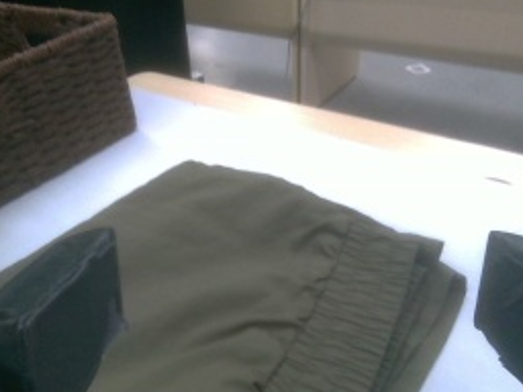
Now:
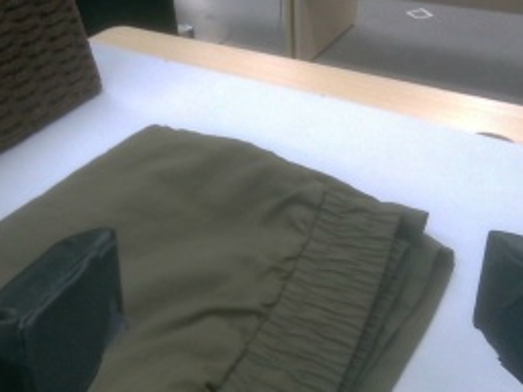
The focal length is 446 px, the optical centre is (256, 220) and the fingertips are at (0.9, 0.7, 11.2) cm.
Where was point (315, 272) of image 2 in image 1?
[344, 292]
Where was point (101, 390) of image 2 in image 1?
[154, 390]
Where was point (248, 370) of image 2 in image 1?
[288, 374]
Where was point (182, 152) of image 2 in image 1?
[219, 184]
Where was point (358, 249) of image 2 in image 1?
[382, 272]
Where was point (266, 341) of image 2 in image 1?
[303, 350]
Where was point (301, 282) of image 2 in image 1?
[332, 300]
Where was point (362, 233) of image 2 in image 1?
[385, 259]
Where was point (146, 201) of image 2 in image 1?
[186, 227]
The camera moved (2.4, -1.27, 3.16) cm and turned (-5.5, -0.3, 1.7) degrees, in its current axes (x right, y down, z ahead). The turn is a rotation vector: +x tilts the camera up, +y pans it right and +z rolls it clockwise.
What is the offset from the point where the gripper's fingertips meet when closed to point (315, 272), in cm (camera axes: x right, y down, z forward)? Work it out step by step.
Match in image 1: (344, 292)
Lens distortion: small
Without the rotation = (344, 292) rotated by (5.5, 0.3, -1.7) degrees = (347, 246)
Disparity in x = 347 - 315 = 32 px
Pixels from centre = 347 - 256 = 91 px
Depth = (focal length * move right - pixels from centre * move ahead) / disparity = (446 * 2.4 - 91 * 3.16) / 32 = (1070.4 - 287.56) / 32 = 782.84 / 32 = 24.5 cm
Right of the camera = (x - centre x) * depth / focal length = (315 - 256) * 24.5 / 446 = 3.2 cm
Down from the camera = (y - centre y) * depth / focal length = (272 - 220) * 24.5 / 446 = 2.9 cm
Offset = (right, down, depth) - fingertips = (3.2, 2.9, 24.5) - (0.9, 0.7, 11.2) = (2.3, 2.2, 13.3) cm
Between the fingers? no
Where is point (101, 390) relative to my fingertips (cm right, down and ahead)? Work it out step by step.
Match in image 1: (154, 390)
Lens distortion: small
Without the rotation = (154, 390) rotated by (5.5, 0.3, -1.7) degrees = (164, 345)
Disparity in x = 164 - 101 = 63 px
Pixels from centre = 164 - 256 = -92 px
Depth = (focal length * move right - pixels from centre * move ahead) / disparity = (446 * 2.4 - (-92) * 3.16) / 63 = (1070.4 - (-290.72)) / 63 = 1361.12 / 63 = 21.6 cm
Right of the camera = (x - centre x) * depth / focal length = (101 - 256) * 21.6 / 446 = -7.5 cm
Down from the camera = (y - centre y) * depth / focal length = (390 - 220) * 21.6 / 446 = 8.2 cm
Offset = (right, down, depth) - fingertips = (-7.5, 8.2, 21.6) - (0.9, 0.7, 11.2) = (-8.4, 7.5, 10.4) cm
Between the fingers? no
